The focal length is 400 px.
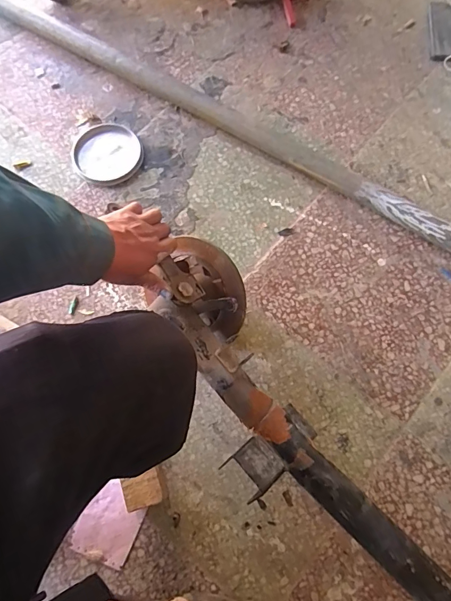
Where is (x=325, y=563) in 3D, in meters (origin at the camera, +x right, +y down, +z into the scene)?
(0.163, 0.431, 0.622)

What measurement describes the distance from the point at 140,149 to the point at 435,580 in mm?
917

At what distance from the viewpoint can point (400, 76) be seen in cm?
97.2

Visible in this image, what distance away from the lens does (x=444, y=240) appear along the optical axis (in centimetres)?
78.2

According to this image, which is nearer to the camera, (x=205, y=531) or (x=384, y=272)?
(x=205, y=531)

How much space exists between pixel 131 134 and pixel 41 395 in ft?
2.170

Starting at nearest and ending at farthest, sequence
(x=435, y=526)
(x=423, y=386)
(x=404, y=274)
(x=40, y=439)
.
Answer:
(x=40, y=439), (x=435, y=526), (x=423, y=386), (x=404, y=274)

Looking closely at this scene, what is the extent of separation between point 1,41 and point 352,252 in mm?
982

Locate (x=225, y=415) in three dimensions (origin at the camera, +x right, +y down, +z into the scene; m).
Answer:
(0.000, 0.208, 0.705)

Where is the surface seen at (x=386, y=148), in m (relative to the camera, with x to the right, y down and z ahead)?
(0.359, -0.336, 0.904)

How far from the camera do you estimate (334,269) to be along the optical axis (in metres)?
0.802

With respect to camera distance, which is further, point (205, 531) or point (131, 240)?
point (205, 531)

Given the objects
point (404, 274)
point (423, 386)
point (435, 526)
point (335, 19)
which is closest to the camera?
point (435, 526)

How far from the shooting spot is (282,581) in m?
0.615

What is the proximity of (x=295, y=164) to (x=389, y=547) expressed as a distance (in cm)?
70.4

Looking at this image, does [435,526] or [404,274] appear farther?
[404,274]

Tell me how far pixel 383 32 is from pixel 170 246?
839mm

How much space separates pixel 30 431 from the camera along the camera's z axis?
0.384m

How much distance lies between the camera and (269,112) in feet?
3.069

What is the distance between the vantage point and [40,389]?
40.6 centimetres

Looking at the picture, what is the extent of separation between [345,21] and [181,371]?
1.009 m

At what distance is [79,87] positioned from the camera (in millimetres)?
970

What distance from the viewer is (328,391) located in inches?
28.34
